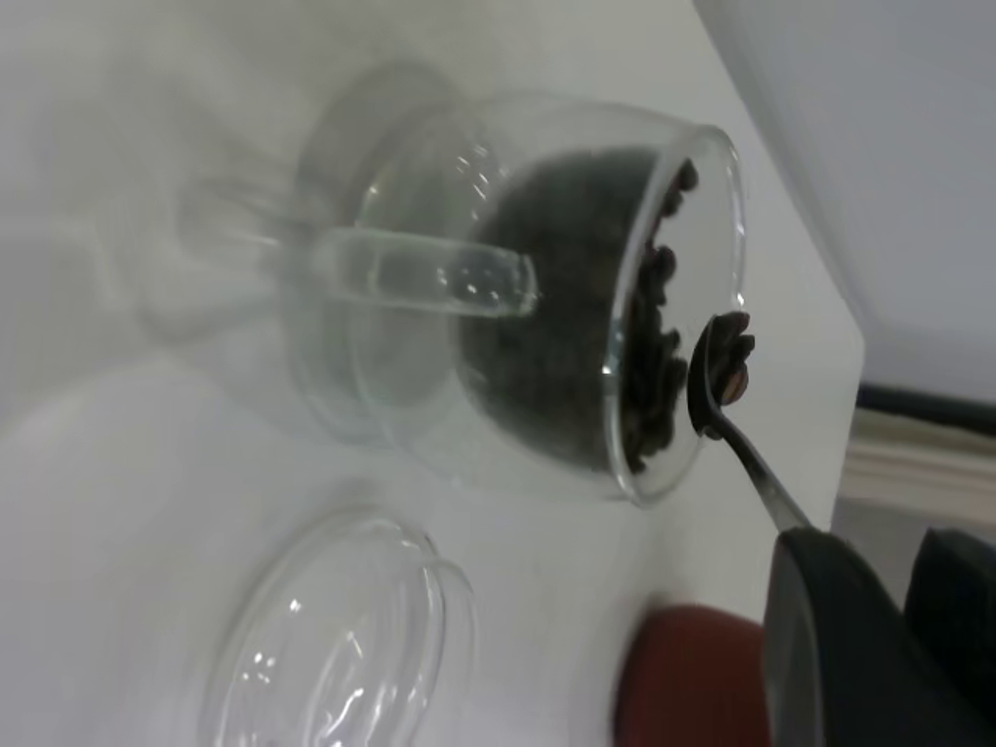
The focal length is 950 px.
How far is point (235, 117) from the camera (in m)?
0.20
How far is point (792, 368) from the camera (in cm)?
70.2
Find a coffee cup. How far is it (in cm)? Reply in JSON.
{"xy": [531, 298], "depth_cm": 19.5}
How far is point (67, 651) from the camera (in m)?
0.18
